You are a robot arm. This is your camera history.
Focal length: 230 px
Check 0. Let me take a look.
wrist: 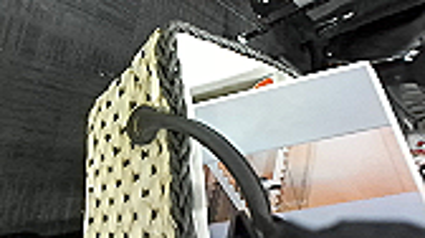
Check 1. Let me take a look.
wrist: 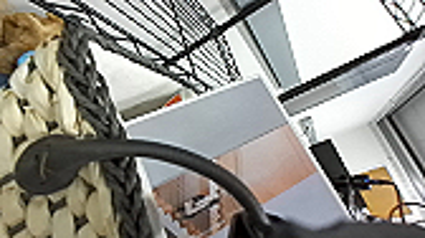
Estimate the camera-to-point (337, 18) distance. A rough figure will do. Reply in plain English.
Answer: Estimated at 38 inches.
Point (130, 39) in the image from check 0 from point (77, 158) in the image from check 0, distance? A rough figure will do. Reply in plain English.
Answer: Best guess: 17 inches.
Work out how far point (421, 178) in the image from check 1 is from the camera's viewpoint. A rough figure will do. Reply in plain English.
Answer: It's roughly 133 inches from the lens.
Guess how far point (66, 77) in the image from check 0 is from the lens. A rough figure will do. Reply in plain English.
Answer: It's 25 inches away.
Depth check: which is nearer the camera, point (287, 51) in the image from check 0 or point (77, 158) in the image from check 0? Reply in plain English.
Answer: Going with point (77, 158) in the image from check 0.
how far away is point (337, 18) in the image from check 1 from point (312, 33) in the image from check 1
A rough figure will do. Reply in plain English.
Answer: Somewhere around 4 inches.
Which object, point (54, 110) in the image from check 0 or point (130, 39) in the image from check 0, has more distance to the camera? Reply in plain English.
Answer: Point (130, 39) in the image from check 0.
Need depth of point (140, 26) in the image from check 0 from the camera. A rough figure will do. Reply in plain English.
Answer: Looks like 32 inches.
